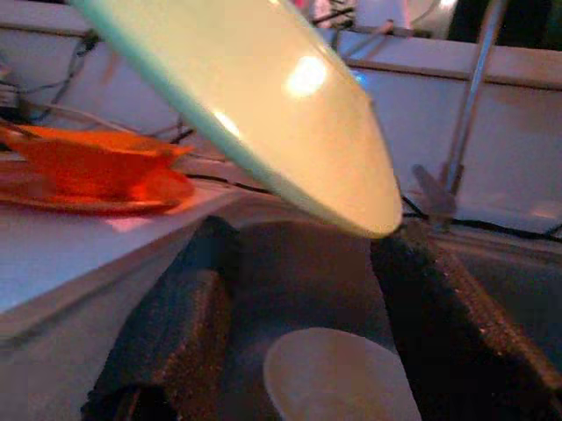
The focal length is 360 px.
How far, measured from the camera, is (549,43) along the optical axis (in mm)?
431

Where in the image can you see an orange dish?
[97,167]

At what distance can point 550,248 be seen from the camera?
1.421 ft

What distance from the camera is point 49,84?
1.943ft

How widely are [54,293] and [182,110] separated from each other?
16.8cm

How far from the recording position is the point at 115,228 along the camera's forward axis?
0.978 feet

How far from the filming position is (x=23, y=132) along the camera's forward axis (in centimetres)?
31.8

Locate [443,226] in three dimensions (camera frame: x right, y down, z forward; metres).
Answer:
(0.209, 0.026, 0.443)

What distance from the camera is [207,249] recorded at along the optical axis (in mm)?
80

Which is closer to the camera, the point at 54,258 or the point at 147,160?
the point at 54,258

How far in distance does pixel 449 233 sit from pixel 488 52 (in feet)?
0.71

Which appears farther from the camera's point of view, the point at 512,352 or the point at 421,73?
the point at 421,73

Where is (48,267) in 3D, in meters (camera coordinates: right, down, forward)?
(-0.139, 0.037, 0.209)

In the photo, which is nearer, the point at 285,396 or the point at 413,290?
the point at 413,290

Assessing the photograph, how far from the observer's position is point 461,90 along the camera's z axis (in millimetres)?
450

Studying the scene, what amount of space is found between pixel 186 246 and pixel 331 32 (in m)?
0.45

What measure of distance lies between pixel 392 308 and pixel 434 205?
0.38 meters

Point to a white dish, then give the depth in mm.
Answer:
[338, 378], 342 mm

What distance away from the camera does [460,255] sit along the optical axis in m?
0.41
